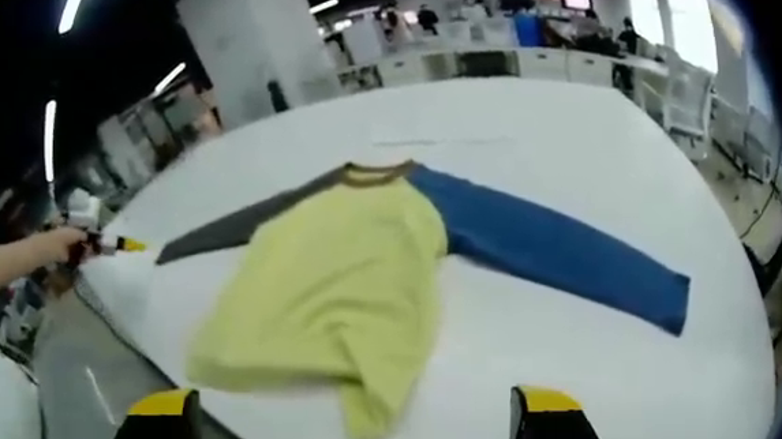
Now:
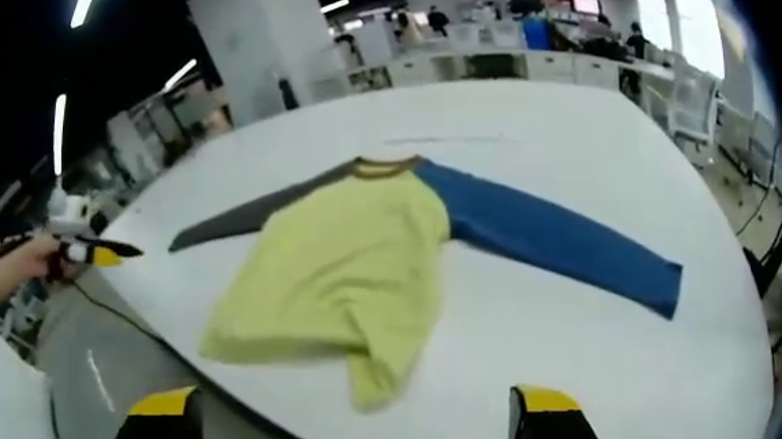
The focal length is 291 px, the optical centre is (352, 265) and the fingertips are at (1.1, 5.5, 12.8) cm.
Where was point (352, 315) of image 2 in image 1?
[345, 341]
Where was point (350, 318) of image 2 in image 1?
[342, 344]
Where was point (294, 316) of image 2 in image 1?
[283, 341]
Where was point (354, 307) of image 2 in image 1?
[346, 332]
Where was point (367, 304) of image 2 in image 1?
[360, 329]
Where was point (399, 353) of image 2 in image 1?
[394, 385]
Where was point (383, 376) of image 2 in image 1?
[378, 409]
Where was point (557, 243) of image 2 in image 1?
[561, 256]
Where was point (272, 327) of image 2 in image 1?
[261, 353]
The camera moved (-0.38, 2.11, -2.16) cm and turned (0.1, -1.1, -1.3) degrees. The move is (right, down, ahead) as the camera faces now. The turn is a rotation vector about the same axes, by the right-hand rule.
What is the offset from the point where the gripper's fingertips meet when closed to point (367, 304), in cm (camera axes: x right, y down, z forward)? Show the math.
In image 1: (360, 329)
Lens distortion: small
With the camera's turn undone = (360, 329) rotated by (-0.1, 1.1, 1.3) degrees = (364, 330)
Shift in y = 330 - 304 = 26 px
Pixels from centre = 330 - 265 = 65 px
Depth = (focal length · move down - pixels from centre · move ahead) / shift = (291 · 2.11 - 65 · (-2.16)) / 26 = (614.01 - (-140.4)) / 26 = 754.41 / 26 = 29.0 cm
Right of the camera = (x - centre x) · depth / focal length = (367 - 352) · 29.0 / 291 = 1.5 cm
Down from the camera = (y - centre y) · depth / focal length = (304 - 265) · 29.0 / 291 = 3.9 cm
Offset = (right, down, depth) - fingertips = (1.5, 3.9, 29.0) - (1.1, 5.5, 12.8) = (0.4, -1.6, 16.2) cm
Would the fingertips close on that exact spot? no
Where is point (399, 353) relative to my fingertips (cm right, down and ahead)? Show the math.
In image 1: (394, 385)
Lens distortion: too large to triangulate
Depth by eye ≈ 23.4 cm
Right of the camera ≈ 3.9 cm
Down from the camera ≈ 7.4 cm
Offset = (right, down, depth) - fingertips = (3.9, 7.4, 23.4) - (1.1, 5.5, 12.8) = (2.8, 1.9, 10.6) cm
Would the fingertips close on that exact spot? no
